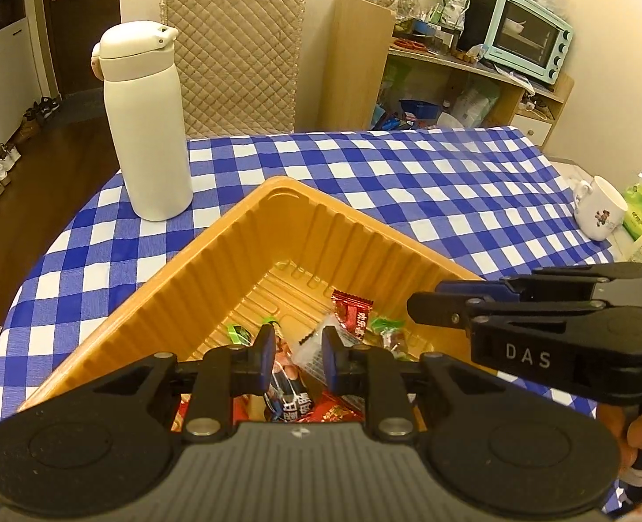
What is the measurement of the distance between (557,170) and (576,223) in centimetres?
12.4

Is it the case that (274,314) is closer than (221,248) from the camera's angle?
No

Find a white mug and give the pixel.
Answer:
[600, 209]

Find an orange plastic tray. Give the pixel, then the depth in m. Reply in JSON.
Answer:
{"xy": [282, 183], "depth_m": 0.257}

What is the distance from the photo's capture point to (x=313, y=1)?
2.841 feet

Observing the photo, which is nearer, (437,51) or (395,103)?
(437,51)

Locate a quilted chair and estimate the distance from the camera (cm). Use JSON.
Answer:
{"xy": [234, 53], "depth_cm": 81.6}

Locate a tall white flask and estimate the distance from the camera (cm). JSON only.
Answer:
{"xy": [145, 128], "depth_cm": 22.4}

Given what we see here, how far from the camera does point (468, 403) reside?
0.215 feet

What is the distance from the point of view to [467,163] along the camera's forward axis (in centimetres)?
45.9

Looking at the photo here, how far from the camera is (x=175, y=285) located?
0.191 metres

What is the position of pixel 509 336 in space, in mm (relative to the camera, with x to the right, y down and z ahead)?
(70, 28, 106)

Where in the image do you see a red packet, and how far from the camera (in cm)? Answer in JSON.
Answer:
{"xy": [353, 311], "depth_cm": 25.0}

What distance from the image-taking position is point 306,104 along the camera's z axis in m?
1.202

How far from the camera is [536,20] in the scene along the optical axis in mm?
744

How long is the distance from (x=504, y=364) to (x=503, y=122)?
122.9 cm

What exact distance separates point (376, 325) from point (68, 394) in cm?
21.7

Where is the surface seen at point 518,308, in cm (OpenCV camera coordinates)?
(8.7, 2.1, 12.4)

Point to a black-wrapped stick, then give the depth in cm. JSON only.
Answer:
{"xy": [284, 392], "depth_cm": 19.3}

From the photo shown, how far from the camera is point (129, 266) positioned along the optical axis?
10.07 inches

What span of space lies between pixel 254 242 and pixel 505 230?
1.027 ft

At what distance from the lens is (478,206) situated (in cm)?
39.0

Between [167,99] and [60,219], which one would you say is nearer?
[167,99]
